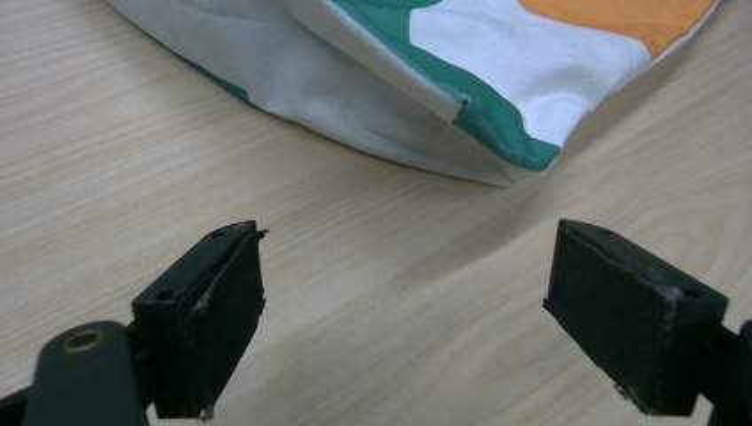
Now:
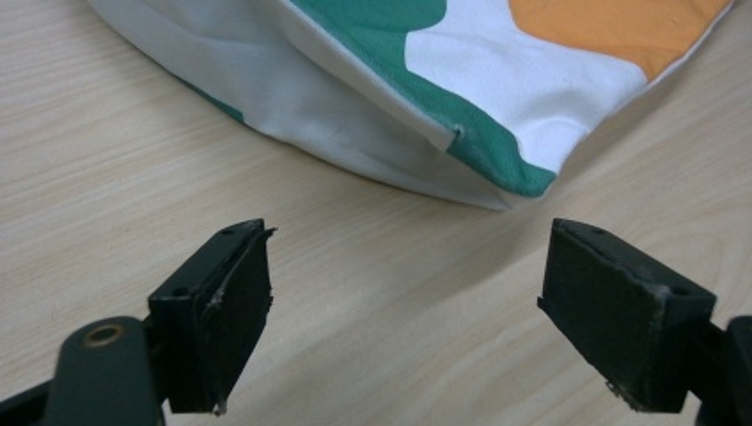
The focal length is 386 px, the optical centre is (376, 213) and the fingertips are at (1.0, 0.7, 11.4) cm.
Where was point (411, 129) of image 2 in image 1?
[418, 102]
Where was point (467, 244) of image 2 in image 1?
[471, 219]
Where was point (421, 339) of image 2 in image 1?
[427, 311]
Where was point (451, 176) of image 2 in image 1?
[456, 152]
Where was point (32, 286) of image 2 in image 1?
[43, 261]
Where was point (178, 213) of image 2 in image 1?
[185, 190]
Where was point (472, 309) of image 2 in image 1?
[477, 282]
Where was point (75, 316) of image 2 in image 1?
[86, 290]
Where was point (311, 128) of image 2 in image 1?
[316, 106]
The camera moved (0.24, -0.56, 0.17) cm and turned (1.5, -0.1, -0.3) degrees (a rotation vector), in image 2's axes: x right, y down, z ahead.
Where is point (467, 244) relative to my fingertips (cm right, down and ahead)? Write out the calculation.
In image 1: (471, 219)
Lens distortion: small
With the camera's turn undone = (471, 219) rotated by (-1.5, 0.1, 0.3) degrees = (472, 230)
Shift in y = 230 - 244 = -14 px
Pixels from centre = 230 - 213 = 17 px
Depth = (focal length * move down - pixels from centre * move ahead) / shift = (386 * (-0.56) - 17 * 0.17) / (-14) = (-216.16 - 2.89) / (-14) = -219.05 / (-14) = 15.6 cm
Right of the camera = (x - centre x) * depth / focal length = (467 - 376) * 15.6 / 386 = 3.7 cm
Down from the camera = (y - centre y) * depth / focal length = (244 - 213) * 15.6 / 386 = 1.3 cm
Offset = (right, down, depth) - fingertips = (3.7, 1.3, 15.6) - (1.0, 0.7, 11.4) = (2.7, 0.6, 4.2) cm
Between the fingers? no
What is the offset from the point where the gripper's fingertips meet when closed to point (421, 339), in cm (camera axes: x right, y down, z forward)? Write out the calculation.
In image 1: (427, 311)
Lens distortion: small
With the camera's turn undone = (427, 311) rotated by (-1.5, 0.1, 0.3) degrees = (428, 322)
Shift in y = 322 - 339 = -17 px
Pixels from centre = 322 - 213 = 109 px
Depth = (focal length * move down - pixels from centre * move ahead) / shift = (386 * (-0.56) - 109 * 0.17) / (-17) = (-216.16 - 18.53) / (-17) = -234.69 / (-17) = 13.8 cm
Right of the camera = (x - centre x) * depth / focal length = (421 - 376) * 13.8 / 386 = 1.6 cm
Down from the camera = (y - centre y) * depth / focal length = (339 - 213) * 13.8 / 386 = 4.5 cm
Offset = (right, down, depth) - fingertips = (1.6, 4.5, 13.8) - (1.0, 0.7, 11.4) = (0.6, 3.8, 2.4) cm
Between the fingers? no
